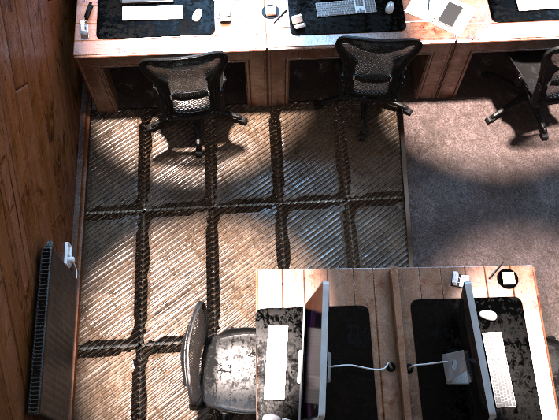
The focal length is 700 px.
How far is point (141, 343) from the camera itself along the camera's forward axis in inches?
192

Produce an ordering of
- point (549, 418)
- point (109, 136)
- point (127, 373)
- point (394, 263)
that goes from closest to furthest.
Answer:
point (549, 418) < point (127, 373) < point (394, 263) < point (109, 136)

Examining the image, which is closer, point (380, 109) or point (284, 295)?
point (284, 295)

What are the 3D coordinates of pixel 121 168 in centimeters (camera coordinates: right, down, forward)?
(-122, -32, 545)

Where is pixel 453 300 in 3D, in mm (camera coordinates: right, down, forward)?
(1065, 553, 4231)

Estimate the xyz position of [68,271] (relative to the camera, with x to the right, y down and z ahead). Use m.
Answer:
(-1.39, 0.41, 4.63)

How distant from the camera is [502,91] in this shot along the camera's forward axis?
574cm

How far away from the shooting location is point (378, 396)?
4003 millimetres

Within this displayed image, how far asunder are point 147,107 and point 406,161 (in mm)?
2122

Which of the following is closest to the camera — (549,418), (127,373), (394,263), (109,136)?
(549,418)

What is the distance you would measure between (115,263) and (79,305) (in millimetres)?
393

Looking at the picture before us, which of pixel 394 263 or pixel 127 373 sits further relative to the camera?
pixel 394 263

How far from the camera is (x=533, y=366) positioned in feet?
13.4

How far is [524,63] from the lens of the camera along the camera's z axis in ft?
17.4

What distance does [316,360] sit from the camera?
143 inches

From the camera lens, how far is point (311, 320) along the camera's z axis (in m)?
3.86

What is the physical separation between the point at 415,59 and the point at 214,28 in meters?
1.67

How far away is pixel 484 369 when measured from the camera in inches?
138

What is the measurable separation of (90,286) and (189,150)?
4.25ft

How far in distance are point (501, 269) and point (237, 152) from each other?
88.2 inches

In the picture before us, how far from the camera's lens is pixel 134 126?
221 inches

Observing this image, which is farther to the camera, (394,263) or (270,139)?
(270,139)

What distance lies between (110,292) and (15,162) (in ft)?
4.49
